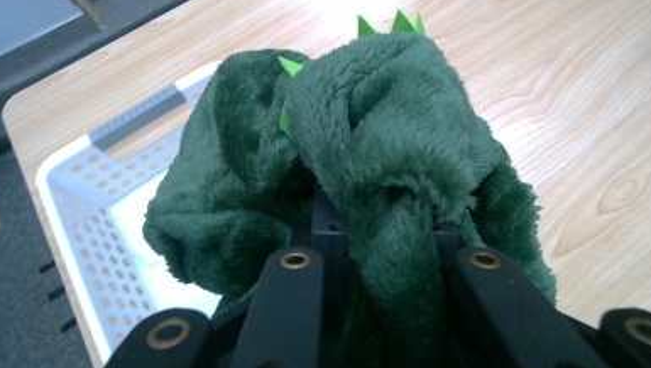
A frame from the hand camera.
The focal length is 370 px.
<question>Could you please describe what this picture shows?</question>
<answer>A black gripper is at a fluffy green item with bright green spikes, above a table with a white basket on it.</answer>
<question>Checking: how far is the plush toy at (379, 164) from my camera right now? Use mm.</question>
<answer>approx. 80mm</answer>
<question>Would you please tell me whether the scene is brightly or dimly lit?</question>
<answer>Brightly lit</answer>
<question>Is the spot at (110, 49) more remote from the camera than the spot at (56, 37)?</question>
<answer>nope</answer>
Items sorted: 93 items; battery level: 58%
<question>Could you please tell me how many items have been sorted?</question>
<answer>93 items</answer>
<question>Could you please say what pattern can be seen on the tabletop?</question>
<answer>The tabletop has a light wood grain pattern.</answer>
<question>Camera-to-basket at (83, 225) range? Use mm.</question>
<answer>approx. 287mm</answer>
